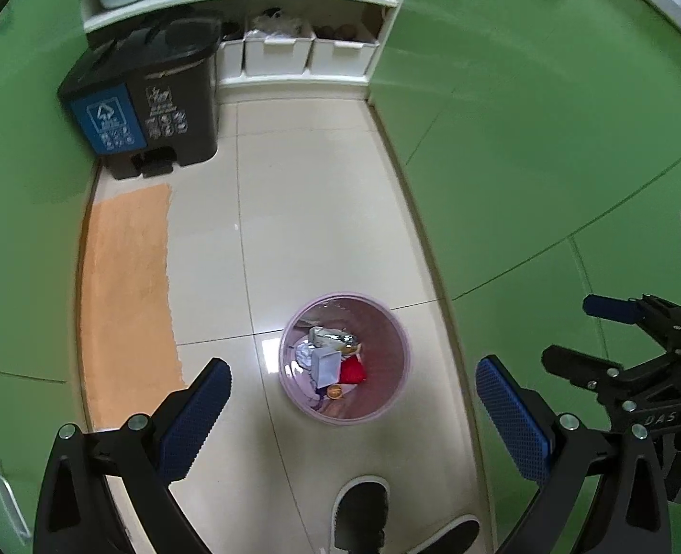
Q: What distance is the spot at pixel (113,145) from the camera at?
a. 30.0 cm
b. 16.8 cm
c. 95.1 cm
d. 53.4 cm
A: d
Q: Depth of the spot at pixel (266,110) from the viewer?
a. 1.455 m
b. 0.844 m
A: b
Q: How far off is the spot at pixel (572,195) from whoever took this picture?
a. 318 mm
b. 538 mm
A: a
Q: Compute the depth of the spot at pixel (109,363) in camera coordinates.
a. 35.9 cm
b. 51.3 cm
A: b
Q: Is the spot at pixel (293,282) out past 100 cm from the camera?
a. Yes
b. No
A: b
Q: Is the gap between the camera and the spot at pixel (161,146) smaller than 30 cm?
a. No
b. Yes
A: a
